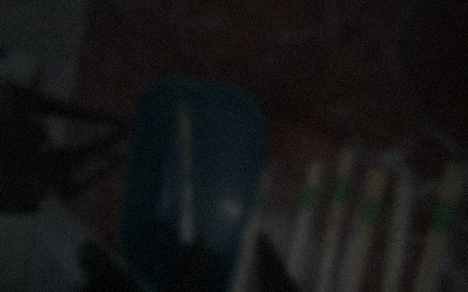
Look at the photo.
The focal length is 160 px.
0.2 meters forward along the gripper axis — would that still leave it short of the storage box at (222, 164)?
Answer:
No
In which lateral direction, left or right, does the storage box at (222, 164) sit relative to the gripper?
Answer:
left
